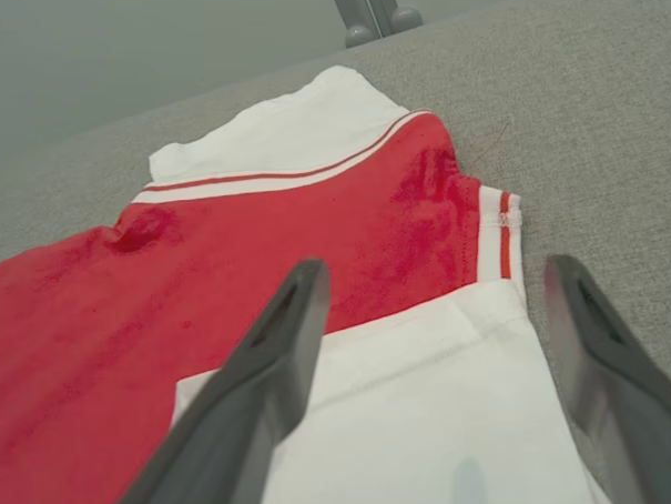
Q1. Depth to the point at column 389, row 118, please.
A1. 10.9 inches

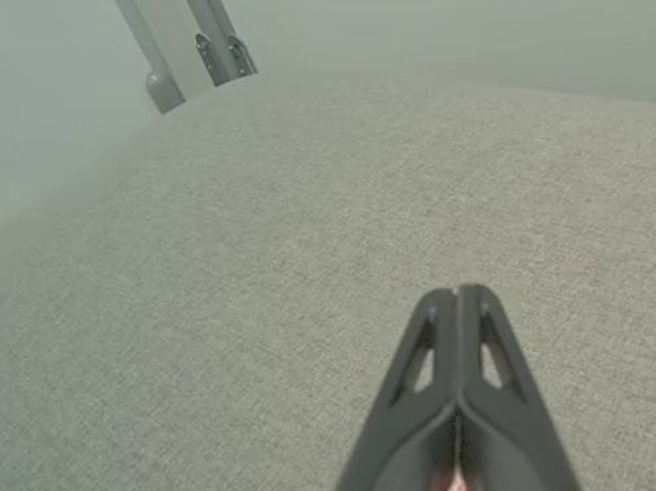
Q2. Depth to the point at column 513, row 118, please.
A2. 14.3 inches

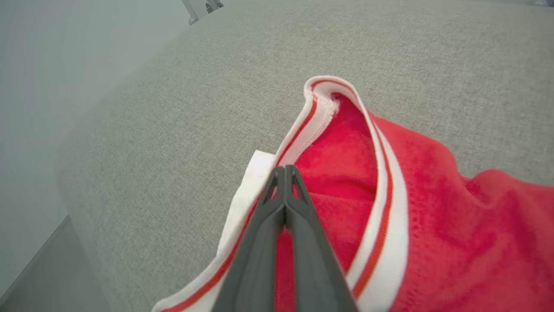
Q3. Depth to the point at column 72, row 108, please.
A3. 21.6 inches

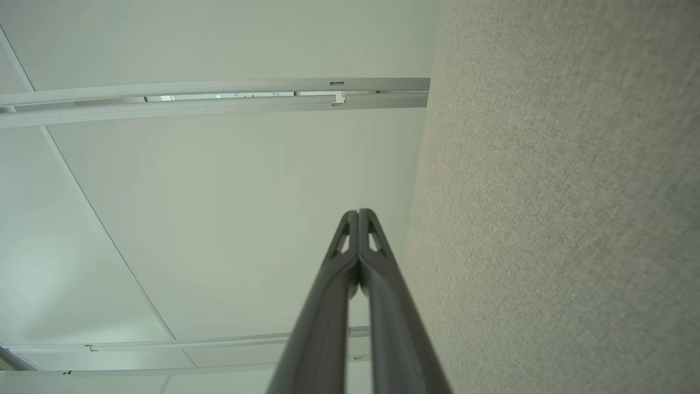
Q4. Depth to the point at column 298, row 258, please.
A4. 29.7 inches

